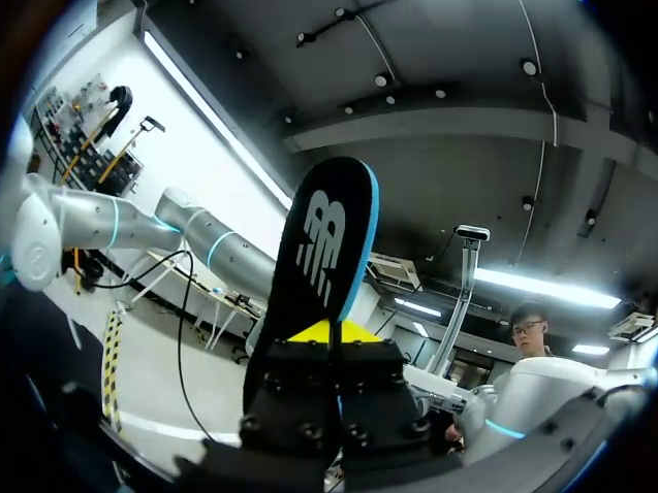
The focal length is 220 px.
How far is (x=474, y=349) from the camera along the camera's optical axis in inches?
184.17

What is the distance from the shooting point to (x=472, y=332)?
427.4 cm

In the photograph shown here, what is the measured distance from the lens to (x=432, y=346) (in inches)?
201.10

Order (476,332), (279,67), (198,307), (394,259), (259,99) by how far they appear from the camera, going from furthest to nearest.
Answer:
(476,332), (394,259), (198,307), (259,99), (279,67)

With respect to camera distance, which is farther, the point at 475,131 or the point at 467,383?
the point at 467,383

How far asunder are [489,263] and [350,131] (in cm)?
308.0

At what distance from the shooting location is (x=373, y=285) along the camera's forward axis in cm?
542.3

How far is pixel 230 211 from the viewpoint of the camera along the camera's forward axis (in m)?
2.968

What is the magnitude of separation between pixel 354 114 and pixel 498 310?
4.692 metres

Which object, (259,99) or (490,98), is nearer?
(490,98)

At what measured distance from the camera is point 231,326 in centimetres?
317.9

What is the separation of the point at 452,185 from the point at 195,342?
12.862 ft

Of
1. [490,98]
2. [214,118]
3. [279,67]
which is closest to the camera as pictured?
[490,98]

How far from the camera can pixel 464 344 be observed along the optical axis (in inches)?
189.75

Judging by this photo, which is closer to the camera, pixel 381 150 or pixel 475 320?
pixel 381 150

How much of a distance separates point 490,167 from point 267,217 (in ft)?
10.639

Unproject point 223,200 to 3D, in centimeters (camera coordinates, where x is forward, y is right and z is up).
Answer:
(285.3, -153.1, 65.9)

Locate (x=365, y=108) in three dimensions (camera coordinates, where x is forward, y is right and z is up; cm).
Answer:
(187.6, 36.3, 140.2)

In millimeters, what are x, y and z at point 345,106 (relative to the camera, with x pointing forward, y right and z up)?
(2154, 186, 1626)

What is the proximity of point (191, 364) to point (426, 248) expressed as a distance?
4069mm

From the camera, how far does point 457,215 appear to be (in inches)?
106.18

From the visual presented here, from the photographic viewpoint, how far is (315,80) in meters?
2.012

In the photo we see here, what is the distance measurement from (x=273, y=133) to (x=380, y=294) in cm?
480.1
